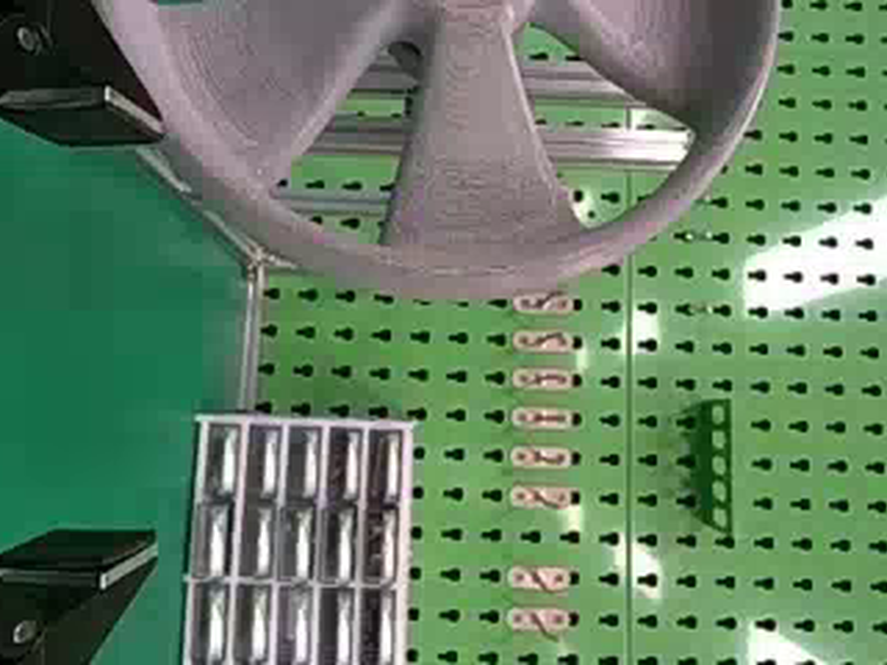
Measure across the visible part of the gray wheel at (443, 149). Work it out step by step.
Actual span ≈ 22.4 cm
Opposite edges: (164, 149), (730, 149)
Apparent span = 730 - 164 = 566 px
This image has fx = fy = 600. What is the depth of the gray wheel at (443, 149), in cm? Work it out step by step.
Depth = focal length × actual span / apparent span = 600 × 22.4 / 566 = 23.7 cm
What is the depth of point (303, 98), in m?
0.25
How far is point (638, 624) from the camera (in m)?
0.74
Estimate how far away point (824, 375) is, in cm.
78.4
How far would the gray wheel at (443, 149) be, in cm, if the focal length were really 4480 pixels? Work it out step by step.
Depth = focal length × actual span / apparent span = 4480 × 22.4 / 566 = 177.3 cm
